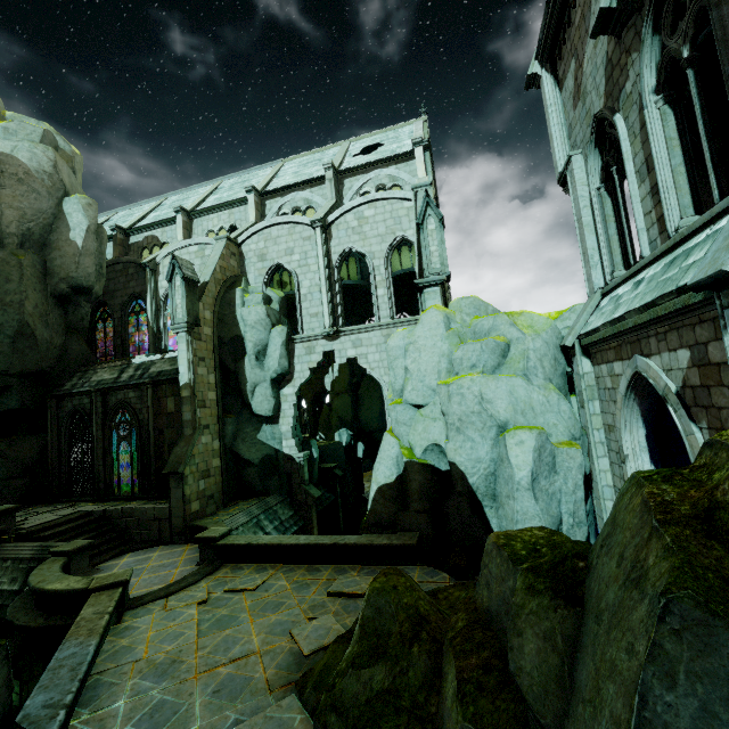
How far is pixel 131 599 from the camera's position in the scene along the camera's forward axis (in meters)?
10.8

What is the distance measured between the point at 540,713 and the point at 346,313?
35047mm

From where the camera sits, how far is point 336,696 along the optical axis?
485 centimetres

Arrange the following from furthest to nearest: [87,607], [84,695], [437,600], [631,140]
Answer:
[87,607], [631,140], [84,695], [437,600]

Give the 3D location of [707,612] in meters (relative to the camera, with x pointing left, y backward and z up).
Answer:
(-1.94, -2.06, -1.40)

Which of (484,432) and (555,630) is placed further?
(484,432)

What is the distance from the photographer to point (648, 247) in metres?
8.05

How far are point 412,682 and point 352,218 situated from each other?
790 inches

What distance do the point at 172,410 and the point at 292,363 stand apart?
6.39 meters

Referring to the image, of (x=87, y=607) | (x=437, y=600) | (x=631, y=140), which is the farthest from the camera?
(x=87, y=607)

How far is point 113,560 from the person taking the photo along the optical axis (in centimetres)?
1441

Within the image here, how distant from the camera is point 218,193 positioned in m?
30.0

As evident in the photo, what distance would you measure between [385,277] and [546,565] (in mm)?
17104

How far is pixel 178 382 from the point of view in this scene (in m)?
17.9

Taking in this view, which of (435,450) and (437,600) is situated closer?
(437,600)

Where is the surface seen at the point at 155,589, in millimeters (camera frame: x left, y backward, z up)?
(6621, -11547, -7127)

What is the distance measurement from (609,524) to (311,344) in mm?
17833

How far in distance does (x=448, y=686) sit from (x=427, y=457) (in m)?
8.39

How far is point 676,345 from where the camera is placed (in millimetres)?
6246

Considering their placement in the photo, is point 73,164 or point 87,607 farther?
point 73,164

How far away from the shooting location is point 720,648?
1989 mm

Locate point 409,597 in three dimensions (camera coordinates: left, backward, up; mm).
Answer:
(-671, -5438, -3475)

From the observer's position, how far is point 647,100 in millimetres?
7234
